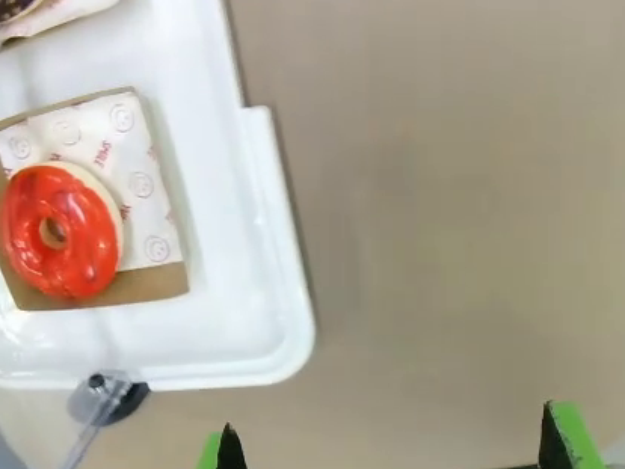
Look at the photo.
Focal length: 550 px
How much distance separates the camera from pixel (x=343, y=406)?
38.9 cm.
What depth would a depth sensor at the camera report for pixel (x=71, y=186)?
31.6 cm.
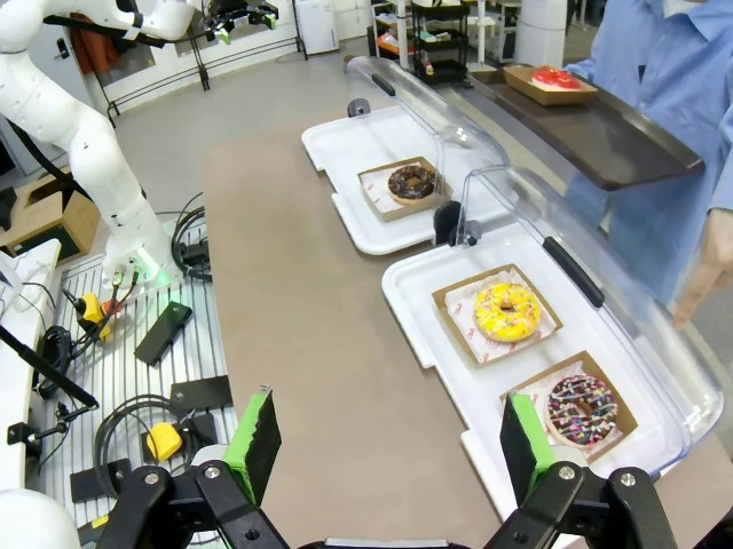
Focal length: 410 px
How much distance separates the camera from pixel (x=388, y=30)?
309.9 cm.
What depth would a depth sensor at the camera report for pixel (x=442, y=18)?
253.3 cm.
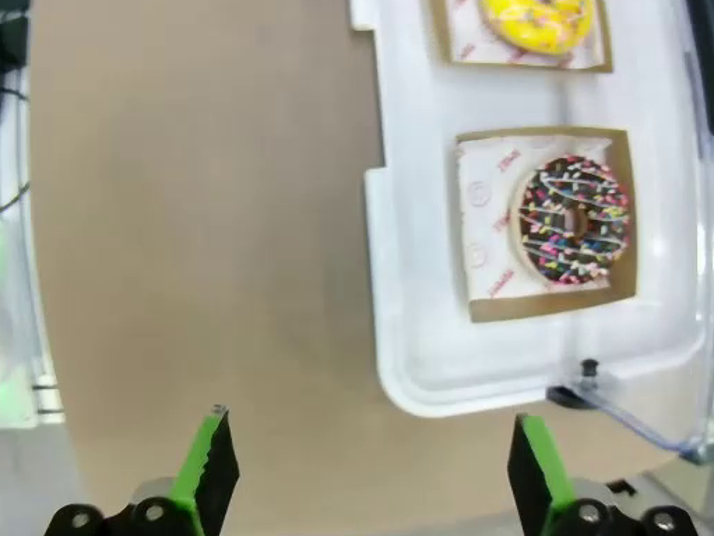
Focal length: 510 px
How much distance separates the camera from pixel (x=169, y=256)?
35.0 cm.
What depth would a depth sensor at the camera report for pixel (x=566, y=30)?
32.5 cm.
